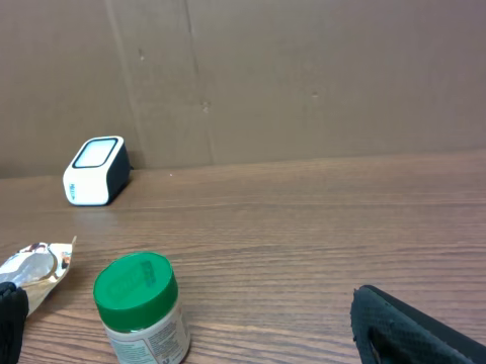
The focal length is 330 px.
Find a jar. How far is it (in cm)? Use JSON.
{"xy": [136, 286], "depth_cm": 25.7}
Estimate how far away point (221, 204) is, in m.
0.51
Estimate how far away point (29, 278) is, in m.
0.34
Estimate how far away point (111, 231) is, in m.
0.50
